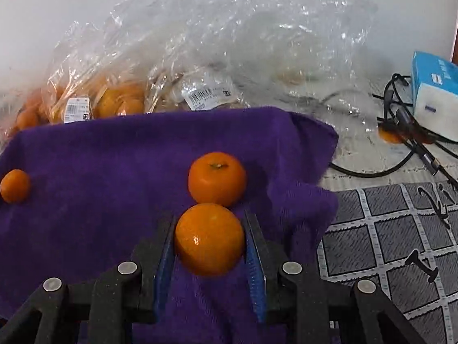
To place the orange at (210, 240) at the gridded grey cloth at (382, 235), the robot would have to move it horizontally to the right in the image.
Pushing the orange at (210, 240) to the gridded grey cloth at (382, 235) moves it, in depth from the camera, farther
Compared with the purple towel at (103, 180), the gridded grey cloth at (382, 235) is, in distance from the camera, closer.
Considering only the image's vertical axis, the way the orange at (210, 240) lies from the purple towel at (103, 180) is down.
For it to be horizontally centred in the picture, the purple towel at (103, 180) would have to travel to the right.
